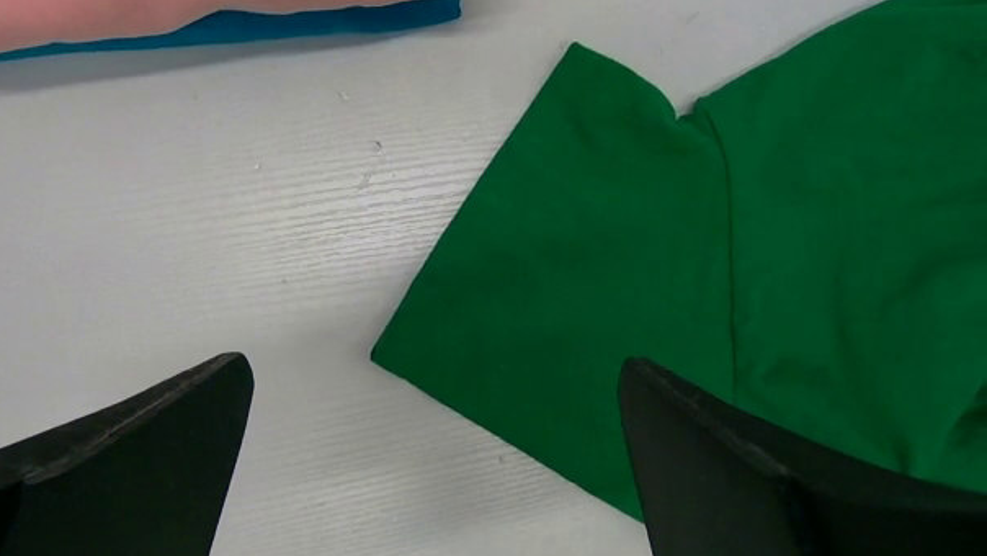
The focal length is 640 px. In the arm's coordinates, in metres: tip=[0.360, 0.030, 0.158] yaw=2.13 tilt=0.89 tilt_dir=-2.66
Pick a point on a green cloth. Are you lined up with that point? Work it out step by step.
Green cloth: at (778, 244)
Going straight down, the gripper lands at: (418, 336)
Gap right in the image: about 0.169 m
Gap up in the image: about 0.043 m
Image right, in the arm's axes = (cos(yaw), sin(yaw)) = (cos(2.13), sin(2.13)) = (-0.531, 0.848)
Image up, in the arm's axes = (-sin(yaw), cos(yaw)) = (-0.848, -0.531)
Move = gap right * image right + gap up * image up = 0.169 * (-0.531, 0.848) + 0.043 * (-0.848, -0.531) = (-0.126, 0.120) m
New position = tip + move = (0.360, 0.030) + (-0.126, 0.120) = (0.234, 0.150) m
Length of the move = sqrt((-0.126)^2 + 0.120^2) = 0.174 m
Lined up (within 0.02 m)? 0.174 >= 0.02, so no
